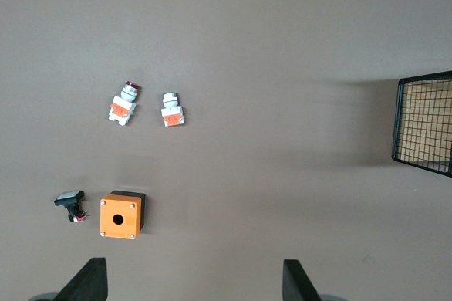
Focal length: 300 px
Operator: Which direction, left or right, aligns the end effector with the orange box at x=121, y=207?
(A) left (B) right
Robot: (A)
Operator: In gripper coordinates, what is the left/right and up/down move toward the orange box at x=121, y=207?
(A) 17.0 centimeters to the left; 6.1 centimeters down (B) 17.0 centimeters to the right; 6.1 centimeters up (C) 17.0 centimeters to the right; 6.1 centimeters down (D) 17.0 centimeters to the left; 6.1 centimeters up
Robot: (A)
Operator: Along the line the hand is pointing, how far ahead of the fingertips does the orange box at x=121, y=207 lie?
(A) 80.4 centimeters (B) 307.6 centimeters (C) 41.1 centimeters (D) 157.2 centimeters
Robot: (C)
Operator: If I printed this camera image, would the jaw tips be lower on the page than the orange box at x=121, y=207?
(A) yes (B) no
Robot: (A)
